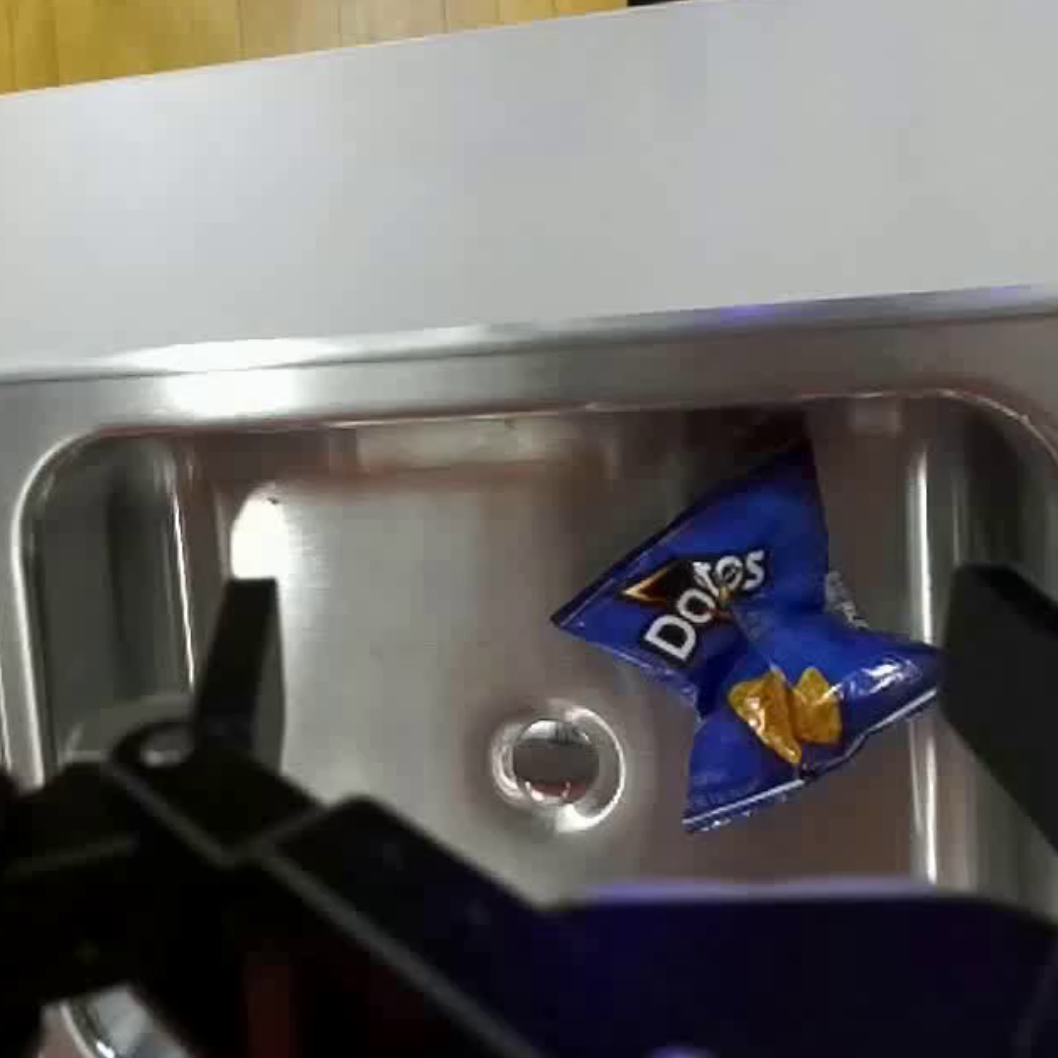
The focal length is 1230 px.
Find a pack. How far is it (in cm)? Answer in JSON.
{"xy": [733, 626], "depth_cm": 52.9}
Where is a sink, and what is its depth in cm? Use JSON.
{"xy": [557, 346], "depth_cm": 47.0}
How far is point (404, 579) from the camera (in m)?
0.613
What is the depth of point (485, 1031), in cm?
7.4
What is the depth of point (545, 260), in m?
0.472
